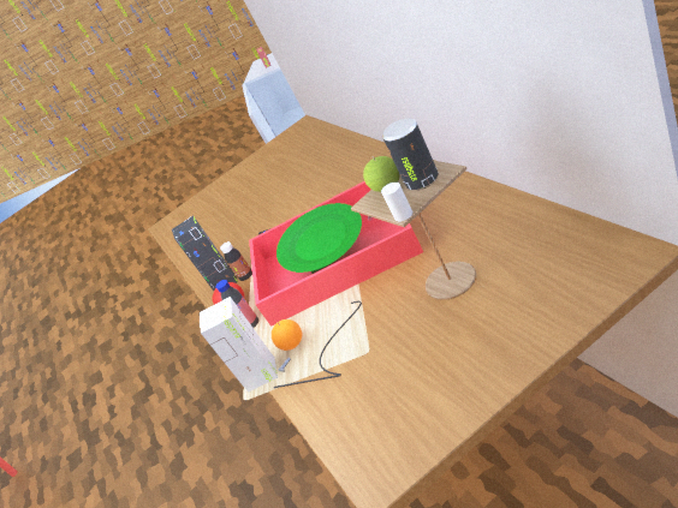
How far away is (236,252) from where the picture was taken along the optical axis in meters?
1.72

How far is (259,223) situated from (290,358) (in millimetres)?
650

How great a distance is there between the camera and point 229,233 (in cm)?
201.1

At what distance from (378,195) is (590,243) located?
42.5 cm

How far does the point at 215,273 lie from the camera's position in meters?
1.73

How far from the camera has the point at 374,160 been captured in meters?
1.25

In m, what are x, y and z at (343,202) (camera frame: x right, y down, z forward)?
(0.010, -0.137, 1.737)

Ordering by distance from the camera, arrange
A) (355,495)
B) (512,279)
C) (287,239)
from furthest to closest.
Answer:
1. (287,239)
2. (512,279)
3. (355,495)

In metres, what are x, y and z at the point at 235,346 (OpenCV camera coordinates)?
(-0.214, 0.191, 1.333)

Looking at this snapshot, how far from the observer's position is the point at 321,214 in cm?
168.8

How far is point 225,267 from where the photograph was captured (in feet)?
5.70

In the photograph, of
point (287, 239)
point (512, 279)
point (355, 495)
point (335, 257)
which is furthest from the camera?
point (287, 239)

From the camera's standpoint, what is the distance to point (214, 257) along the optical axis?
67.47 inches

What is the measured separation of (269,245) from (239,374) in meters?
0.48

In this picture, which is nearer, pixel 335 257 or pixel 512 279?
pixel 512 279

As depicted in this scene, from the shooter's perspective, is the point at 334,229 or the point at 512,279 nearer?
the point at 512,279

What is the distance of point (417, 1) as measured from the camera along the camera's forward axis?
1.37 m

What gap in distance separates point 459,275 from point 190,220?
72.8 cm

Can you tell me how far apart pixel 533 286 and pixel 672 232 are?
255mm

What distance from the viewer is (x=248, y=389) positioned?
4.590 ft

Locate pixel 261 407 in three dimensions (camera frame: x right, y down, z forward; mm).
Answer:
(-272, 539, 2273)

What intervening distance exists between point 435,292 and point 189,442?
1.32 meters
